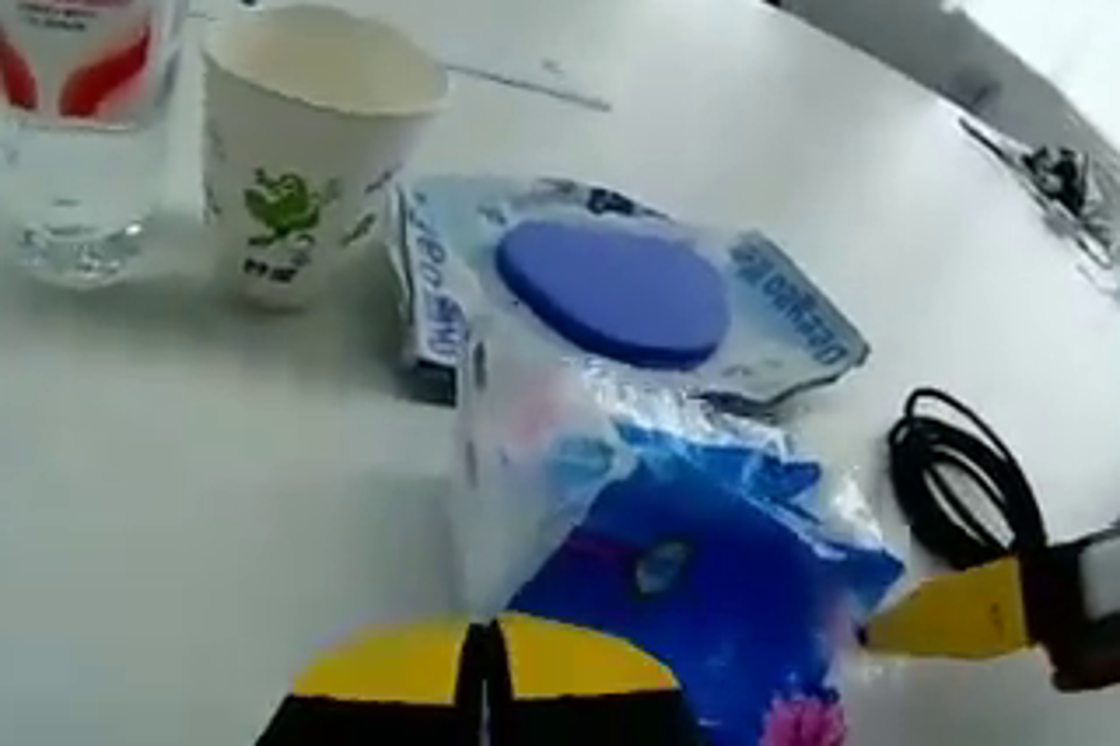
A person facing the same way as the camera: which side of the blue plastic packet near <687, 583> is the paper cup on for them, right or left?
left
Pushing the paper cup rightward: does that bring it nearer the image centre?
yes
